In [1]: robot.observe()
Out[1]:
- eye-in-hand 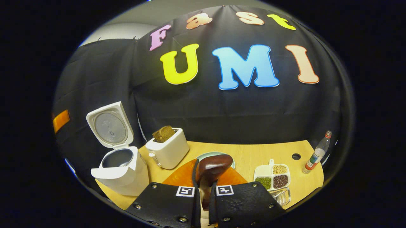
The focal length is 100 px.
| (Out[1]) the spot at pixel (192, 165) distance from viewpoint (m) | 0.116 |
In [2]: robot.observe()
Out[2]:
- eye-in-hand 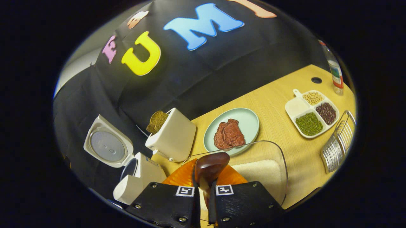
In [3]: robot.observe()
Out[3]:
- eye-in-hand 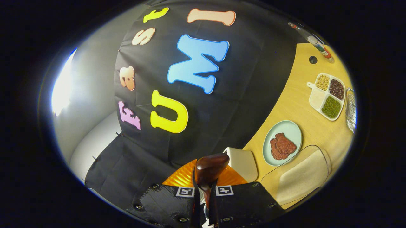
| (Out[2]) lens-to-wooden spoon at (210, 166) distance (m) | 0.077 |
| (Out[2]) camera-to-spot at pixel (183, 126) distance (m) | 0.407 |
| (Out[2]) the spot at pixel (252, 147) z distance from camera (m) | 0.246 |
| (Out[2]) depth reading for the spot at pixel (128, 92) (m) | 0.597 |
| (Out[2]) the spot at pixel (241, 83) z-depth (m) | 0.451 |
